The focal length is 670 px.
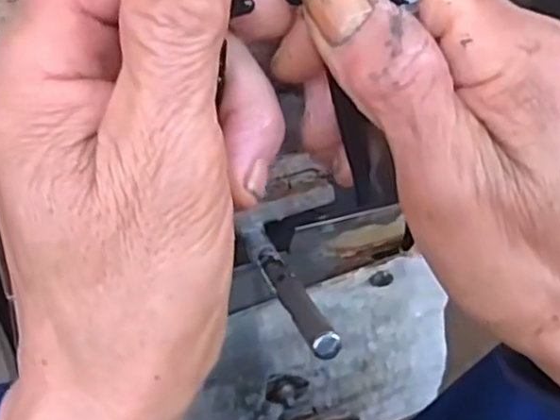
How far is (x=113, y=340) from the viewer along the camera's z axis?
14.3 cm

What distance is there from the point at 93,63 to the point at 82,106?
0.011 meters

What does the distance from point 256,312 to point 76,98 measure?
1.596 feet

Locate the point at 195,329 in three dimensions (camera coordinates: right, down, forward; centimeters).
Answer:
(-1.9, 2.6, 14.7)

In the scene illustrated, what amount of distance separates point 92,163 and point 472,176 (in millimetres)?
88

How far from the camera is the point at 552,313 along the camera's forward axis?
17.5cm

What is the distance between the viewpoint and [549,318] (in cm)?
17.6

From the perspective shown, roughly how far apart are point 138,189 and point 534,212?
0.094 m

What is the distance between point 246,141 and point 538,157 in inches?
2.86

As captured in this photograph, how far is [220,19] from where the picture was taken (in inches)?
5.52

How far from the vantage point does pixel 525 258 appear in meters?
0.168

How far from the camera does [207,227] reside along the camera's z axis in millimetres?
143

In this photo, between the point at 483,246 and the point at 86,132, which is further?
the point at 483,246

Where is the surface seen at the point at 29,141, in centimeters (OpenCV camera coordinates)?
(-5.2, -1.4, 14.0)

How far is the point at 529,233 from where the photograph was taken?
165mm

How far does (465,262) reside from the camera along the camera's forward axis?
16.8 centimetres

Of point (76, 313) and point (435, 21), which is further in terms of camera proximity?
point (435, 21)

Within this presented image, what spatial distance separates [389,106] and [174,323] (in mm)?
73

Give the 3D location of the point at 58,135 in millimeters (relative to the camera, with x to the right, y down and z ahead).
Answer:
(-47, -16, 140)

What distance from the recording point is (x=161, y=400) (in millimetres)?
152

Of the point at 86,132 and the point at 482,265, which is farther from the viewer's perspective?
the point at 482,265
